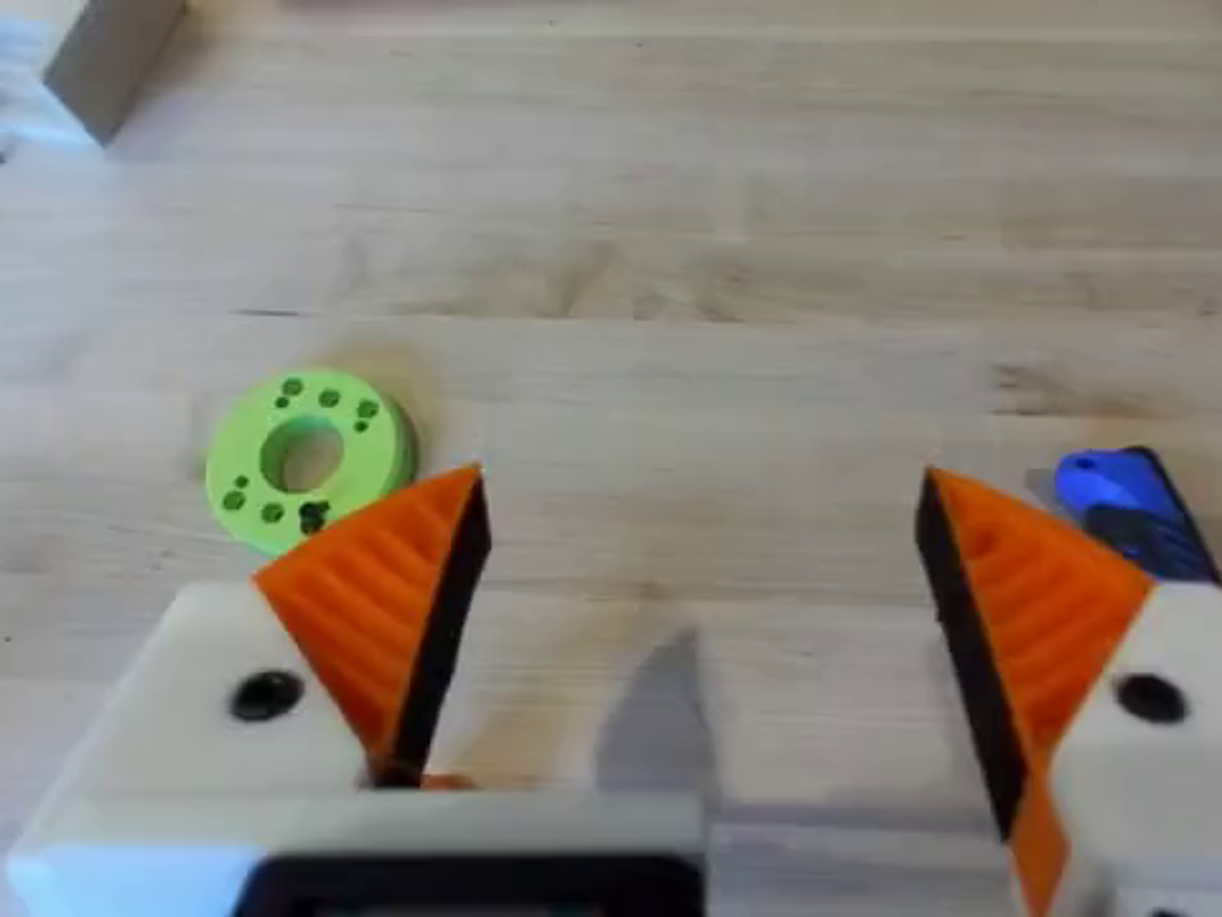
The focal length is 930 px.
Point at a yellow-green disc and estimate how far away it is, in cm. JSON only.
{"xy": [314, 403], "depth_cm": 42.9}
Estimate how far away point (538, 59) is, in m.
0.529
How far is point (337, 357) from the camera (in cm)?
45.9
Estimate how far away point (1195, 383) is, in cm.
44.0
